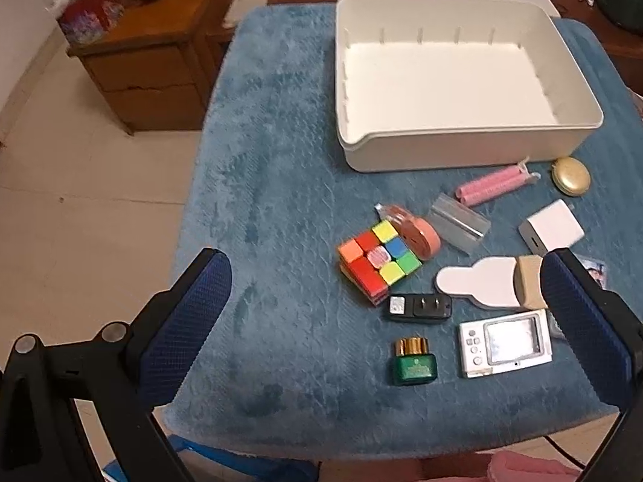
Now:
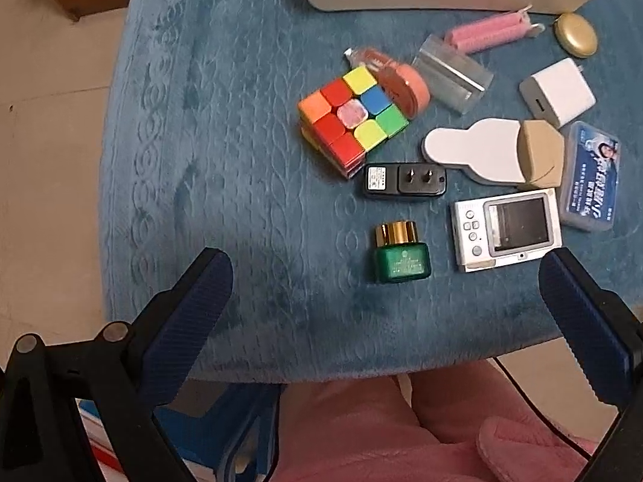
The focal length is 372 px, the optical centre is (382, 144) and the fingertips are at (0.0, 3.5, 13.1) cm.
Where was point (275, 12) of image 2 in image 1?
[320, 171]
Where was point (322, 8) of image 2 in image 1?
[359, 170]
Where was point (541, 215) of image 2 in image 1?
[533, 332]
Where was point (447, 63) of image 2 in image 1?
[454, 216]
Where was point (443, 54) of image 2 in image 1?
[452, 208]
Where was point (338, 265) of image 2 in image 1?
[364, 370]
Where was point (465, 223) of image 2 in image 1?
[467, 339]
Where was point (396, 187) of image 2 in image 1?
[411, 312]
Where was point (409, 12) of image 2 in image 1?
[428, 172]
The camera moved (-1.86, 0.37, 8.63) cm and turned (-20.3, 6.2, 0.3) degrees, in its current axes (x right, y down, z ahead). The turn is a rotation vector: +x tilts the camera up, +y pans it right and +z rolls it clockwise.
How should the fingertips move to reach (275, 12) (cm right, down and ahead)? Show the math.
In image 1: (320, 171)
Lens distortion: too large to triangulate
Depth ≈ 32.0 cm
Right of the camera ≈ -9.9 cm
Down from the camera ≈ -12.2 cm
Offset = (right, down, depth) - fingertips = (-9.9, -12.2, 32.0) - (0.0, 3.5, 13.1) = (-9.9, -15.7, 18.9) cm
Between the fingers? no
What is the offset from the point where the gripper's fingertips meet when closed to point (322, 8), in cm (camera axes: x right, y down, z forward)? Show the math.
In image 1: (359, 170)
Lens distortion: too large to triangulate
Depth ≈ 31.6 cm
Right of the camera ≈ -5.3 cm
Down from the camera ≈ -12.2 cm
Offset = (right, down, depth) - fingertips = (-5.3, -12.2, 31.6) - (0.0, 3.5, 13.1) = (-5.3, -15.7, 18.5) cm
Between the fingers? no
